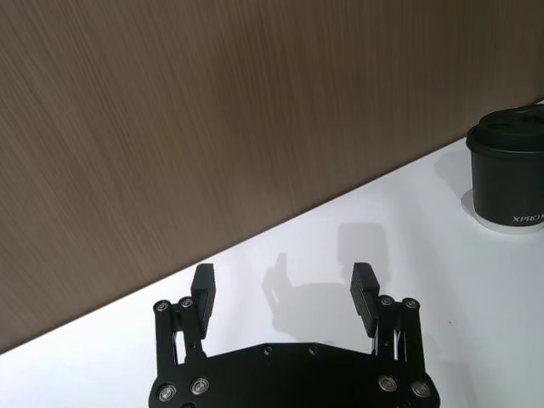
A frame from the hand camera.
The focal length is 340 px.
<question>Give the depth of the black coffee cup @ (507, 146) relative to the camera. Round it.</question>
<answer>0.28 metres.</answer>
